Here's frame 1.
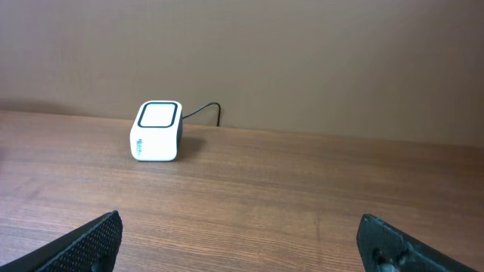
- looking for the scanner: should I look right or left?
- left
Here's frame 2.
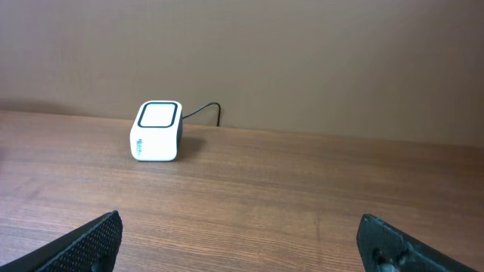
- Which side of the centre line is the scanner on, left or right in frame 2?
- left
